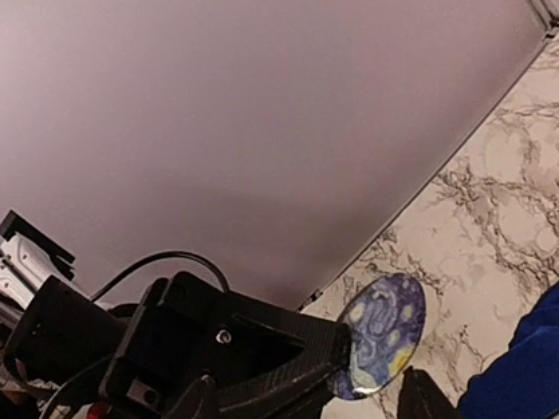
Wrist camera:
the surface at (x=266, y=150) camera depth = 698 millimeters.
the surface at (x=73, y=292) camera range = 252 millimeters.
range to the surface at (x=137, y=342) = 188 millimeters.
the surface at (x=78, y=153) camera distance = 641 millimeters.
